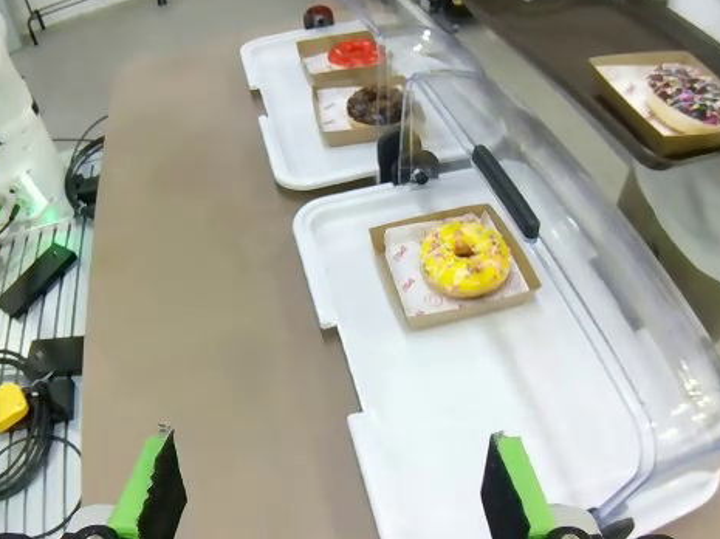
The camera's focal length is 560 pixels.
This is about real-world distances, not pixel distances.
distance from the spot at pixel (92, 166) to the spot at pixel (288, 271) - 0.595 m
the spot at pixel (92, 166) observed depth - 0.978 m
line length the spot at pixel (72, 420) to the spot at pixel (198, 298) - 0.268 m
